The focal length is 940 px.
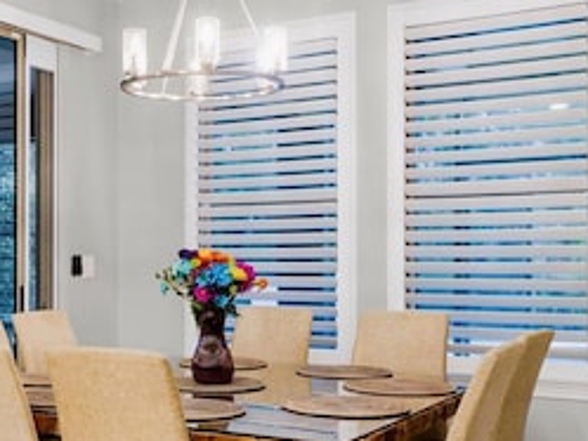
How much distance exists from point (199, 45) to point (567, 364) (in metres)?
2.31

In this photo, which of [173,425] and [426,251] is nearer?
[173,425]

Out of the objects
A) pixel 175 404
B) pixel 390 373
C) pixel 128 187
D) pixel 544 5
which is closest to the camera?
pixel 175 404

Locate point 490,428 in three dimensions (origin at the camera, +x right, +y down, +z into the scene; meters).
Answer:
(0.49, 0.53, 2.50)

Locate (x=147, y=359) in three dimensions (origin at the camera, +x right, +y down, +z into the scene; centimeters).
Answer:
(-33, 32, 211)

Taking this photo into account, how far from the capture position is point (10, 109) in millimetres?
4658

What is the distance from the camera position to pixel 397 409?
262 cm

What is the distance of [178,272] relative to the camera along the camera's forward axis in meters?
3.01

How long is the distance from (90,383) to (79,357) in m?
0.07

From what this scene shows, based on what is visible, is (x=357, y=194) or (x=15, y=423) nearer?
(x=15, y=423)

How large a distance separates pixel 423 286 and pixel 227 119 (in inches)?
55.7

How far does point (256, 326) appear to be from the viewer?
404 centimetres

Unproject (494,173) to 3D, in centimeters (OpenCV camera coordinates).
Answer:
(90, -21, 459)

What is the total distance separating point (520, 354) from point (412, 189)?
7.21 feet

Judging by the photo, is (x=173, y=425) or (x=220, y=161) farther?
(x=220, y=161)

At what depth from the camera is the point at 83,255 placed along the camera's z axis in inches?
202

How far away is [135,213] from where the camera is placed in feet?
17.7

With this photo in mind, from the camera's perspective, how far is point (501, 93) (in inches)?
182

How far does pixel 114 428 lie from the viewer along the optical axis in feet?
7.28

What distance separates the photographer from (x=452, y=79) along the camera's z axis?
4714 mm

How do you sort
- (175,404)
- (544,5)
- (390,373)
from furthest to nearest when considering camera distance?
(544,5) > (390,373) > (175,404)

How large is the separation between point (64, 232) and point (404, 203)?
1779mm

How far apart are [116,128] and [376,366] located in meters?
2.42
